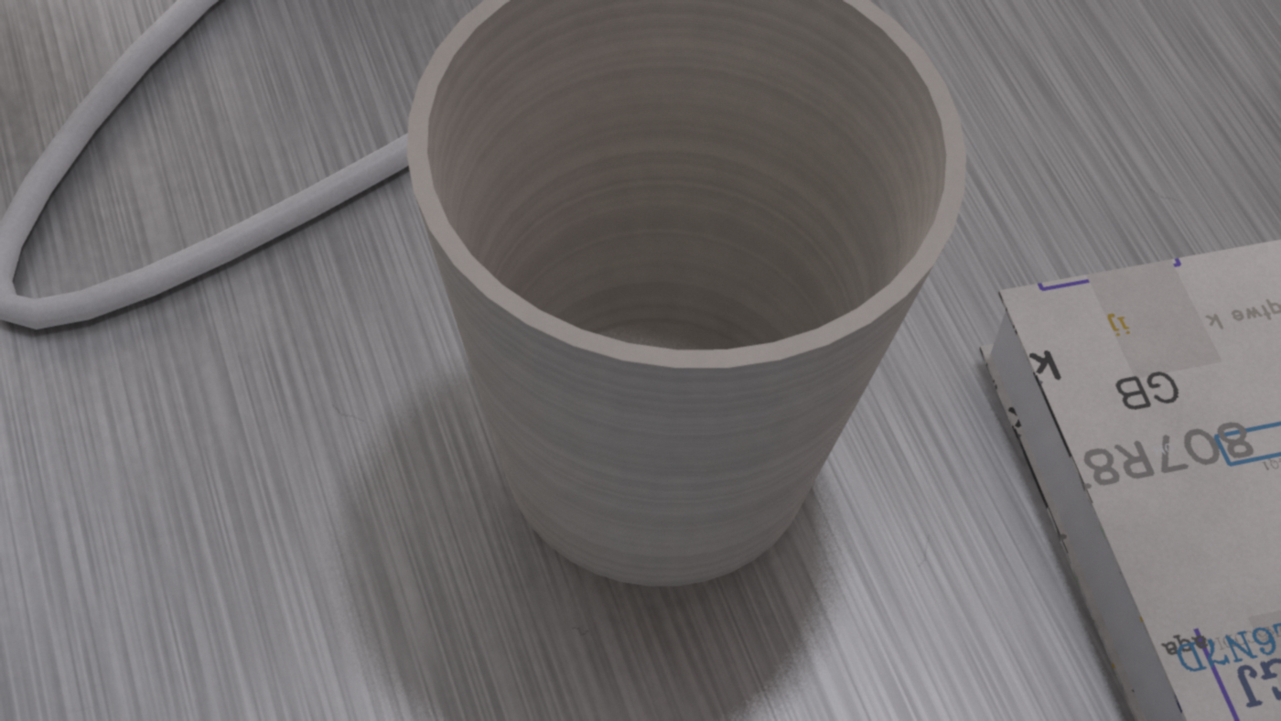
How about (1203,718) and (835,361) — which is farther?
(1203,718)

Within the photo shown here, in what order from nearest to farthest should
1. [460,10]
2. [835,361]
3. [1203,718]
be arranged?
[835,361] → [1203,718] → [460,10]

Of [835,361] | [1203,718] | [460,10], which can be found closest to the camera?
[835,361]

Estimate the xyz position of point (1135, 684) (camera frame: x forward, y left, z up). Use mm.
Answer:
(324, -87, -57)

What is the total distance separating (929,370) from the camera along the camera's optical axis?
0.363 m

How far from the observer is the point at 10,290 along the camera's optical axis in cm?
35.8

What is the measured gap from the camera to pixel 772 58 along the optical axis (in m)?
0.309

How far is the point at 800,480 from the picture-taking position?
1.019 ft

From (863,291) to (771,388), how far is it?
0.057 meters

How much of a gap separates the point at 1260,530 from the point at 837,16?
11.8cm

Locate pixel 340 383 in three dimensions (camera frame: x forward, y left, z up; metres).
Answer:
(0.355, 0.058, -0.005)

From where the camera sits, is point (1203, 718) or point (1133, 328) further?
point (1133, 328)

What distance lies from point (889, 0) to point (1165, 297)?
108 mm

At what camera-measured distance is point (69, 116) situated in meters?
0.384

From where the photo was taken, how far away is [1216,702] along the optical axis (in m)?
0.304

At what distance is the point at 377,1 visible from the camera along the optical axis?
413mm

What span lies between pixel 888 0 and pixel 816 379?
178 mm

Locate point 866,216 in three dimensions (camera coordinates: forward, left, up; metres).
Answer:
(0.310, -0.038, 0.024)

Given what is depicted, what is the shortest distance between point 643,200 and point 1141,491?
103 mm

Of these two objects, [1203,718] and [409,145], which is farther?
[1203,718]

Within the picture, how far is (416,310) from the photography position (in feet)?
1.200

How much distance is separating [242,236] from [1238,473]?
0.196m

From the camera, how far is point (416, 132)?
27.4 cm
